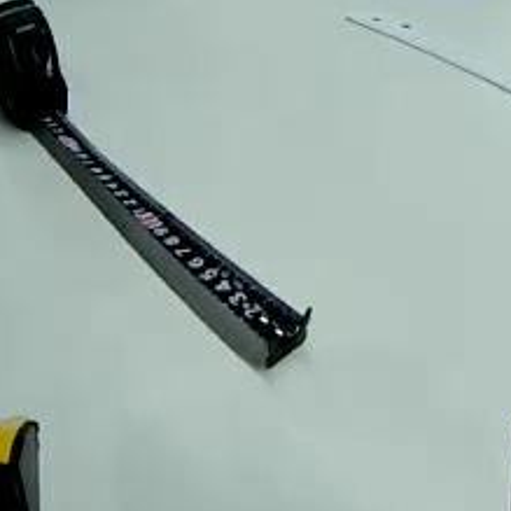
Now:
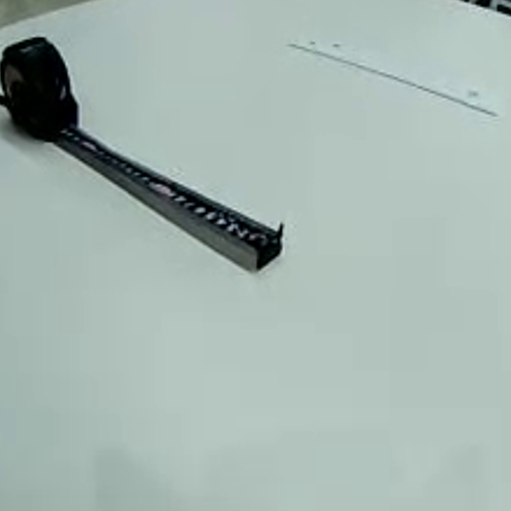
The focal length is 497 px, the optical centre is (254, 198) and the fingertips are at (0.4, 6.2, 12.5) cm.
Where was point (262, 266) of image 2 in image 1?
[275, 363]
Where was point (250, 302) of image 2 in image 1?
[256, 412]
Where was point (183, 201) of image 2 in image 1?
[175, 245]
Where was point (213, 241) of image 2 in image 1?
[212, 316]
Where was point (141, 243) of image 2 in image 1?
[123, 300]
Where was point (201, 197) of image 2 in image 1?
[202, 241]
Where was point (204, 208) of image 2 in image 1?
[202, 261]
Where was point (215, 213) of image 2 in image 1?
[217, 271]
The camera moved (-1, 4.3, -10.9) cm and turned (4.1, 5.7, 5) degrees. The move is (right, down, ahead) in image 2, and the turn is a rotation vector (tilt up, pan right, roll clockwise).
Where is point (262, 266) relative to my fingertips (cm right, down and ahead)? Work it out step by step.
In image 1: (275, 363)
Lens distortion: small
With the camera's turn undone = (275, 363) rotated by (-4.1, -5.7, -5) degrees = (242, 403)
Shift in y = 403 - 266 = 137 px
Pixels from centre = 403 - 198 = 205 px
Depth = (focal length × move down - pixels from centre × move ahead) / shift = (497 × 4.3 - 205 × (-10.9)) / 137 = (2137.1 - (-2234.5)) / 137 = 4371.6 / 137 = 31.9 cm
Right of the camera = (x - centre x) × depth / focal length = (262 - 254) × 31.9 / 497 = 0.5 cm
Down from the camera = (y - centre y) × depth / focal length = (266 - 198) × 31.9 / 497 = 4.4 cm
From the fingertips = (right, down, depth) - fingertips = (0.5, 4.4, 31.9) - (0.4, 6.2, 12.5) = (0.1, -1.8, 19.4) cm
Would the fingertips close on that exact spot? no
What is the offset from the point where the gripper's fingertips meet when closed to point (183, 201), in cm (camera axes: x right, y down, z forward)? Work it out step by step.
In image 1: (175, 245)
Lens distortion: small
With the camera's turn undone = (175, 245) rotated by (-4.1, -5.7, -5) degrees = (128, 292)
Shift in y = 292 - 201 = 91 px
Pixels from centre = 292 - 198 = 94 px
Depth = (focal length × move down - pixels from centre × move ahead) / shift = (497 × 4.3 - 94 × (-10.9)) / 91 = (2137.1 - (-1024.6)) / 91 = 3161.7 / 91 = 34.7 cm
Right of the camera = (x - centre x) × depth / focal length = (183 - 254) × 34.7 / 497 = -5.0 cm
Down from the camera = (y - centre y) × depth / focal length = (201 - 198) × 34.7 / 497 = 0.2 cm
From the fingertips = (right, down, depth) - fingertips = (-5.0, 0.2, 34.7) - (0.4, 6.2, 12.5) = (-5.4, -6.0, 22.2) cm
Would the fingertips close on that exact spot? no
